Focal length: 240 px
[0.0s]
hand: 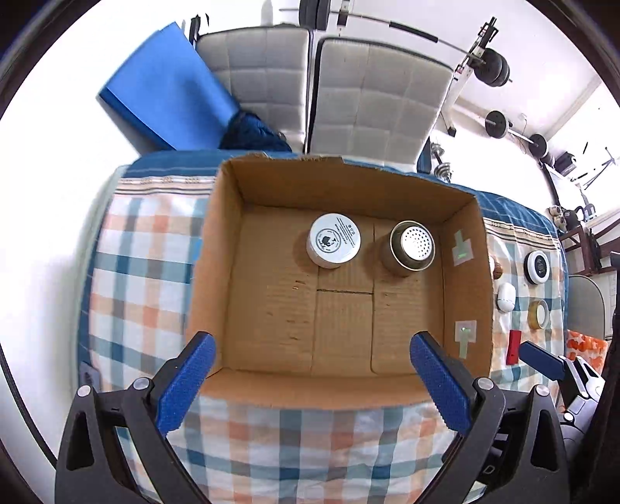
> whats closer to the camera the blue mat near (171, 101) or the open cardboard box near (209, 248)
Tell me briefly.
The open cardboard box.
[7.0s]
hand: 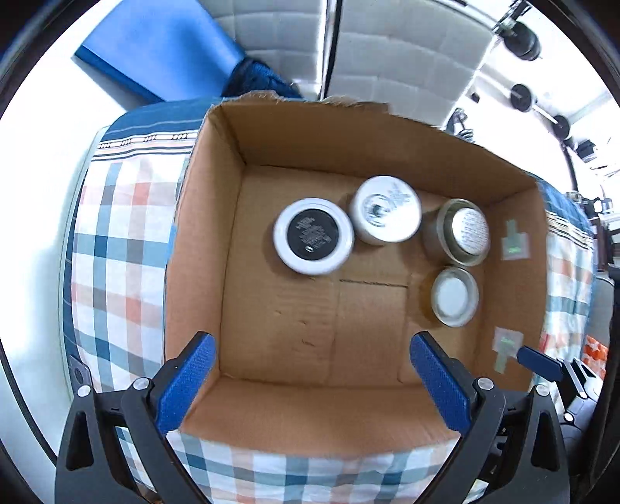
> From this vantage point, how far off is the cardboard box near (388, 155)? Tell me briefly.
Maybe 20.8 cm.
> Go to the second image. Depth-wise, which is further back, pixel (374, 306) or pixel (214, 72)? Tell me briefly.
Pixel (214, 72) is further.
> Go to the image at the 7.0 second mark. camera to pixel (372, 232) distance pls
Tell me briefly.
About 22.3 cm from the camera.
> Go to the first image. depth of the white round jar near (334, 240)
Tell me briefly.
The depth is 30.4 cm.
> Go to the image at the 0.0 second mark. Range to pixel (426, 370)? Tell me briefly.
Maybe 9.2 cm.
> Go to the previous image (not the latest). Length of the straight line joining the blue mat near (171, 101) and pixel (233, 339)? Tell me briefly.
The distance is about 59.5 cm.
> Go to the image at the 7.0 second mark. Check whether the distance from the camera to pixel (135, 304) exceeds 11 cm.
yes
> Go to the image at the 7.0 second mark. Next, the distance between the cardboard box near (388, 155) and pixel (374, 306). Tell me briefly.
I'd say 15.9 cm.
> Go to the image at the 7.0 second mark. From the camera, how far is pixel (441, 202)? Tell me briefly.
That's 26.2 cm.
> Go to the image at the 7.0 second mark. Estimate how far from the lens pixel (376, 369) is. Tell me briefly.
Around 24.8 cm.
